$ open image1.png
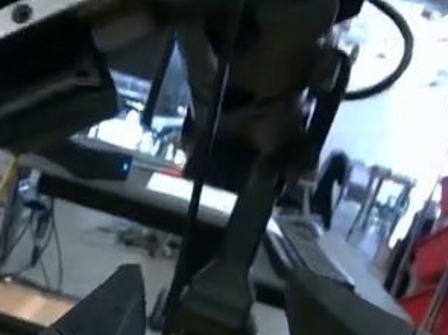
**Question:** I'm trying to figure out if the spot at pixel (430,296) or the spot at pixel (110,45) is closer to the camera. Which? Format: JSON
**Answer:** {"value": "spot at pixel (110,45)"}

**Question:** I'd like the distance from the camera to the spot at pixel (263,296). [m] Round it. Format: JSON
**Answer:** {"value_m": 0.88}

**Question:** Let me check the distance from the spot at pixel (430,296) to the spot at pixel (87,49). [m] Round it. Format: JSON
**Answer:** {"value_m": 2.50}

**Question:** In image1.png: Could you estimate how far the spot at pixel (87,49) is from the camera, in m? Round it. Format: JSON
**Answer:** {"value_m": 0.14}

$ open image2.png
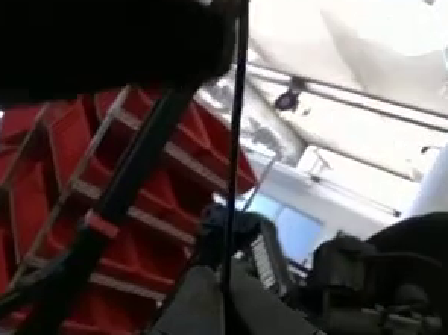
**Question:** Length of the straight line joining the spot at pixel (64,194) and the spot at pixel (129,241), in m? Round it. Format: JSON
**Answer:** {"value_m": 0.52}

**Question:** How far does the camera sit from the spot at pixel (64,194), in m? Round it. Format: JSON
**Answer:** {"value_m": 2.00}

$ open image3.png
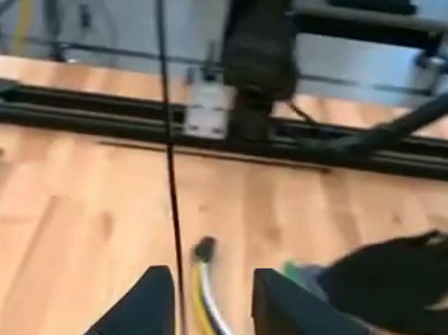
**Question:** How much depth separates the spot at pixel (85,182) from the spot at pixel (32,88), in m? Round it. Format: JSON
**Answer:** {"value_m": 0.10}

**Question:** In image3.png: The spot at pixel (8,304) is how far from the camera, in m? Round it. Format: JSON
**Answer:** {"value_m": 0.42}

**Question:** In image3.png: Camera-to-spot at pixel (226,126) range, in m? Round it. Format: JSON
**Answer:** {"value_m": 0.65}

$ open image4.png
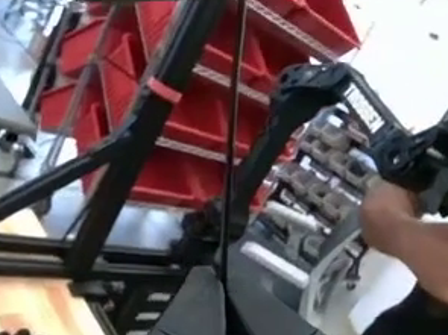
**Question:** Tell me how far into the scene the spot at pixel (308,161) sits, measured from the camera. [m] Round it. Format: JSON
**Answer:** {"value_m": 3.51}

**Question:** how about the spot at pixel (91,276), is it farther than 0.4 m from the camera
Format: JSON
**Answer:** {"value": true}

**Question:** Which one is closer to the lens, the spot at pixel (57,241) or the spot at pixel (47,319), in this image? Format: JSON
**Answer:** {"value": "spot at pixel (47,319)"}

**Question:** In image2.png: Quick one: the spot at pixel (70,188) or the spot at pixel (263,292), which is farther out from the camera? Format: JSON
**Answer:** {"value": "spot at pixel (70,188)"}

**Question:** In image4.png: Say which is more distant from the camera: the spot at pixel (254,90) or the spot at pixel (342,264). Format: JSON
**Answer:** {"value": "spot at pixel (254,90)"}

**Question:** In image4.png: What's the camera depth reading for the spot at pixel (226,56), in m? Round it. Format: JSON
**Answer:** {"value_m": 2.18}

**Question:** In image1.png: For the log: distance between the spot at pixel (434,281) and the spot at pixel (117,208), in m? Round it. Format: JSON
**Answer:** {"value_m": 1.93}

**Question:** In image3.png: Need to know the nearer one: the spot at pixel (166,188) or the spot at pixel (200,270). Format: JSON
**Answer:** {"value": "spot at pixel (200,270)"}

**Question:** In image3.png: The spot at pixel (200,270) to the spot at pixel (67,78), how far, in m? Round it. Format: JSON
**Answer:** {"value_m": 0.41}

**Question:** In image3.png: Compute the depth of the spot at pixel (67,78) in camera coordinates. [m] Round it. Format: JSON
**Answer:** {"value_m": 0.73}

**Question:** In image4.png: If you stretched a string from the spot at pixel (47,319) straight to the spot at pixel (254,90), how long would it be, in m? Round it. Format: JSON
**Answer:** {"value_m": 1.95}

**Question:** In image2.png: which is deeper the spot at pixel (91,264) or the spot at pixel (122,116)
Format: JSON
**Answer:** {"value": "spot at pixel (122,116)"}

